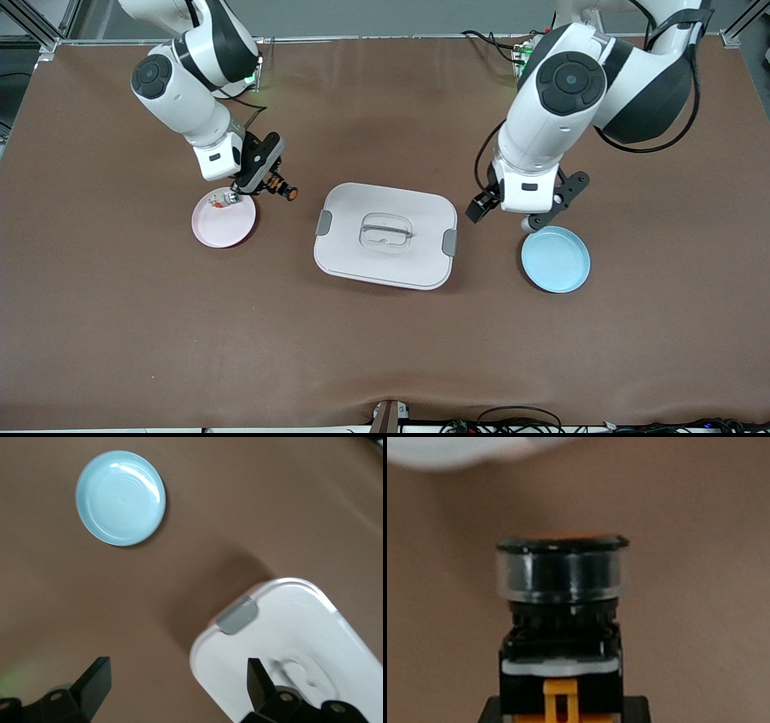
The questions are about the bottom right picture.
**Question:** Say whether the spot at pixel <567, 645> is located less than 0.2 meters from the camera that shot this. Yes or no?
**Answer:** Yes

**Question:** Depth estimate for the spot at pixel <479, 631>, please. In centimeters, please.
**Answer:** ~40.9 centimeters

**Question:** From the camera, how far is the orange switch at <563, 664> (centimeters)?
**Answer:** ~13.1 centimeters

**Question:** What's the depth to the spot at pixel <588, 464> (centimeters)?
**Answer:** ~39.8 centimeters

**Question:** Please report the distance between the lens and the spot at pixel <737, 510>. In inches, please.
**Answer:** ~15.3 inches

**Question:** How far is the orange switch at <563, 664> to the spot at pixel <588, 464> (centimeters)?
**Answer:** ~28.5 centimeters

